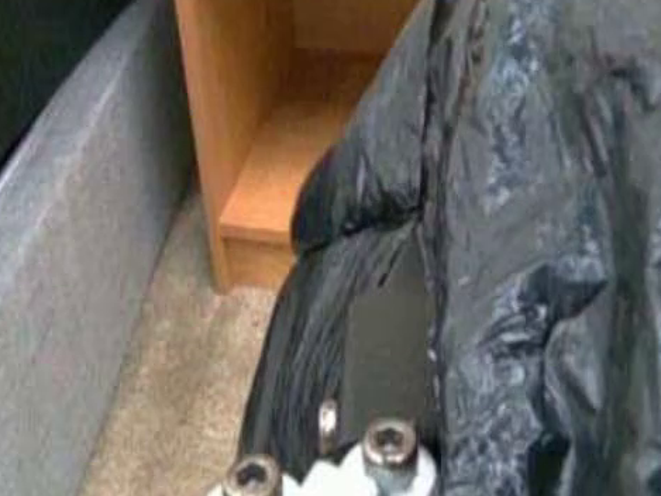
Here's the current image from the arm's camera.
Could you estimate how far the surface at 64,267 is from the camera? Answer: Approximately 53.9 cm.
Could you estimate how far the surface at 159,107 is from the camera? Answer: Approximately 71.7 cm.
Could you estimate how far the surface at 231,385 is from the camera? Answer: Approximately 63.8 cm.
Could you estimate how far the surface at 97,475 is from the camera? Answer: Approximately 57.9 cm.
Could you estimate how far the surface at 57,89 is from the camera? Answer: Approximately 59.6 cm.
